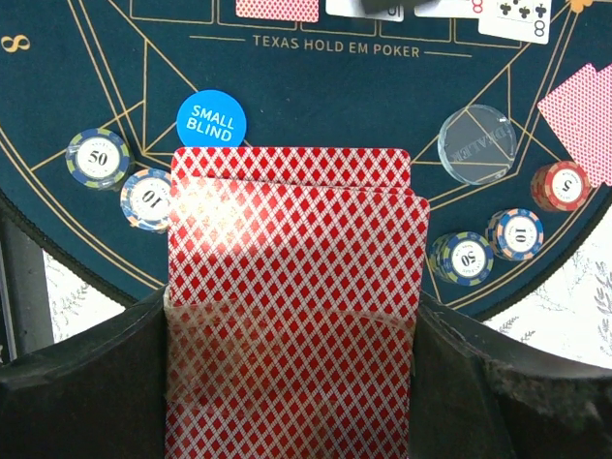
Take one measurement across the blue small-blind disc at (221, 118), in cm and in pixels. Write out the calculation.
Physical span ≈ 5.0 cm
Endpoints: (176, 118), (246, 118)
Span in pixels = 246 - 176 = 70 px
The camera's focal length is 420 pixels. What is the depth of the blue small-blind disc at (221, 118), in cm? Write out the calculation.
Depth = focal length × physical span / span in pixels = 420 × 5.0 / 70 = 30.0 cm
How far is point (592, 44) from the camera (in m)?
0.35
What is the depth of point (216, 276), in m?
0.10
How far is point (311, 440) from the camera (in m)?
0.11
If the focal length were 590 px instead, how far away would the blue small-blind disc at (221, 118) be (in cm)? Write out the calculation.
Depth = focal length × physical span / span in pixels = 590 × 5.0 / 70 = 42.1 cm
